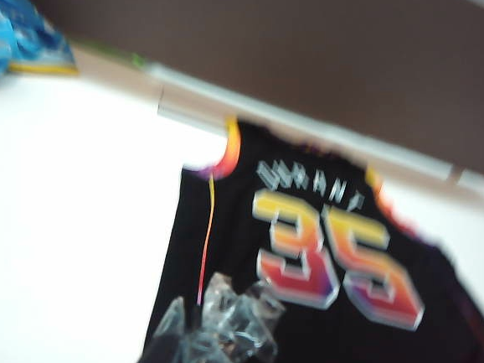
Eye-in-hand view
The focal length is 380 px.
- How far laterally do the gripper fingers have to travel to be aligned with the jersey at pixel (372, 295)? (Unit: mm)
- 183 millimetres right.
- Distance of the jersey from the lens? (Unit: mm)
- 460 millimetres.
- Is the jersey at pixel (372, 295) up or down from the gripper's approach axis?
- Down.
